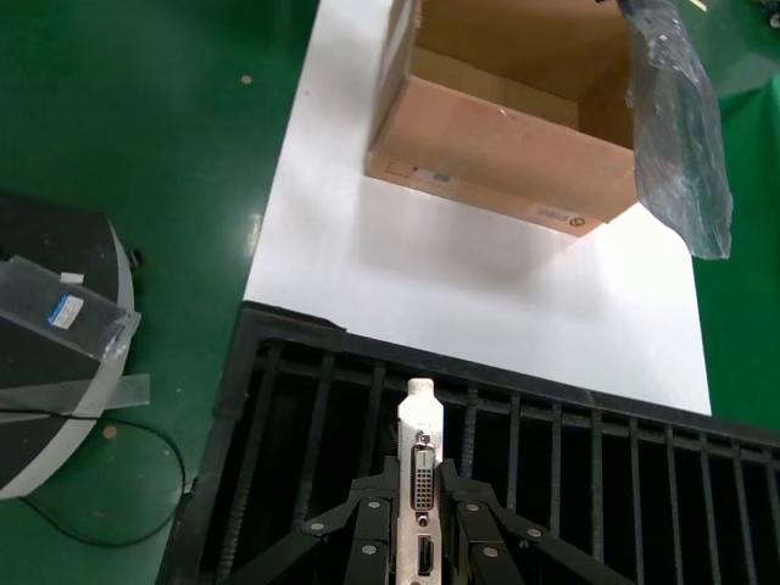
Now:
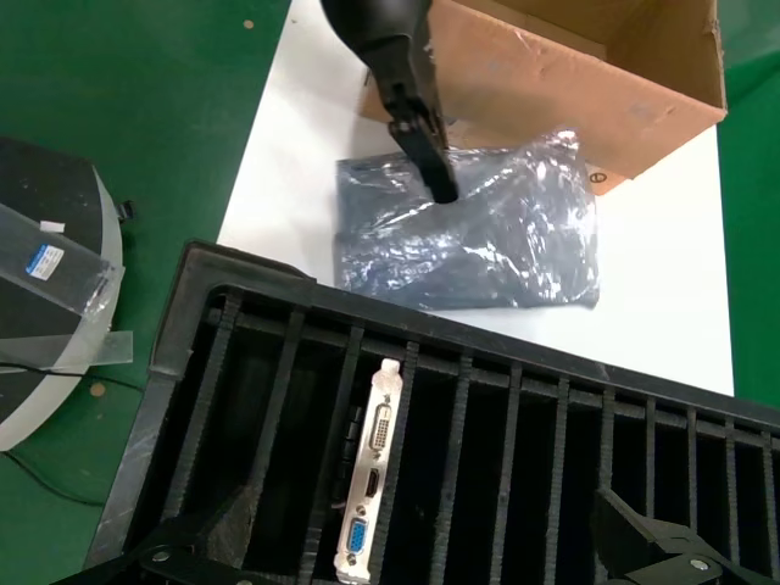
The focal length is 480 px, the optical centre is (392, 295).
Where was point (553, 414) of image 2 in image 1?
[549, 436]
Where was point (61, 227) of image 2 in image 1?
[80, 278]
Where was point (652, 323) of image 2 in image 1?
[634, 350]
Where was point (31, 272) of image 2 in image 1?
[52, 322]
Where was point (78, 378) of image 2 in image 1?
[94, 421]
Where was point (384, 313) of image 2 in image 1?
[402, 355]
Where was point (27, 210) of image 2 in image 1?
[48, 263]
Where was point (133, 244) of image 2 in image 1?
[143, 290]
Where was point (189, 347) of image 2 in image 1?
[245, 391]
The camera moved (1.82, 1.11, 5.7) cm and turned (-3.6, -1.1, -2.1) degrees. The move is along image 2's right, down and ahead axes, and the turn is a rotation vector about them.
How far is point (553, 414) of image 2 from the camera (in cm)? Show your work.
Match in image 1: (549, 436)
Lens distortion: small
Without the rotation = (549, 436) rotated by (3.6, 1.1, 2.1) degrees = (552, 410)
Parallax in y = 410 − 414 = -4 px, too small to triangulate
Estimated depth ≈ 34.3 cm
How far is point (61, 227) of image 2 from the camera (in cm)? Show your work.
Match in image 1: (80, 278)
Lens distortion: small
Without the rotation = (80, 278) rotated by (3.6, 1.1, 2.1) degrees = (93, 237)
Parallax in x = 93 − 61 = 32 px
Pixels from centre = 93 − 392 = -299 px
Depth = (focal length × move right − pixels from centre × move ahead) ÷ parallax = (480 × 1.82 − (-299) × 5.7) ÷ 32 = (873.6 − (-1704.3)) ÷ 32 = 2577.9 ÷ 32 = 80.6 cm
